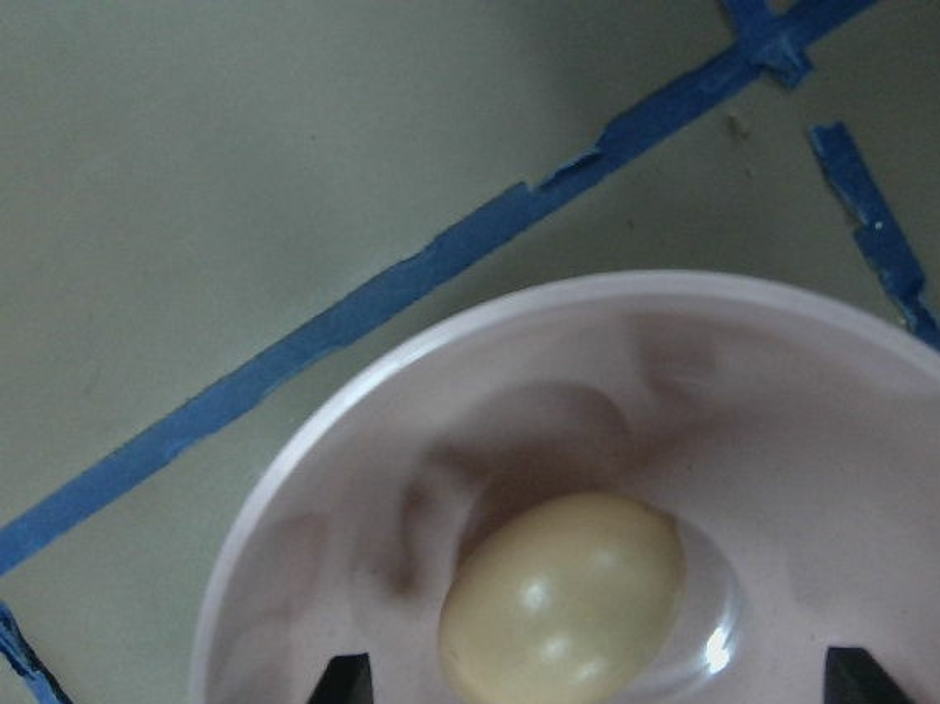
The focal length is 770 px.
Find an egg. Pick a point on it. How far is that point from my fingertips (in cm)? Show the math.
Where the fingertips would meet: at (592, 674), depth ≈ 16.0 cm
Egg: at (559, 610), depth ≈ 15.5 cm
Ahead = object depth - fingertip depth = 15.5 - 16.0 = -0.5 cm
Right of the fingertips ≈ -0.7 cm
Down from the fingertips ≈ -1.5 cm
Distance = √(ahead² + right² + down²) = √((-0.5)² + (-0.7)² + (-1.5)²) = 1.7 cm
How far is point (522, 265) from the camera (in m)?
0.18
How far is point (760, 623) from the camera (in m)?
0.18
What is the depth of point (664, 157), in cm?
17.6
